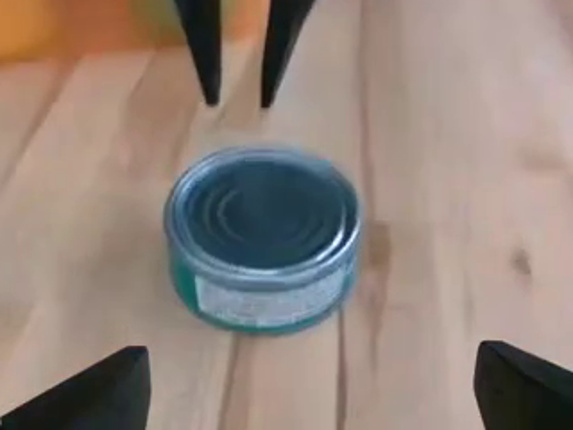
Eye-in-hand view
Horizontally, the can located at 260,242 is offset from the gripper to the left.
Judging by eye, the can located at 260,242 is 236 mm from the camera.
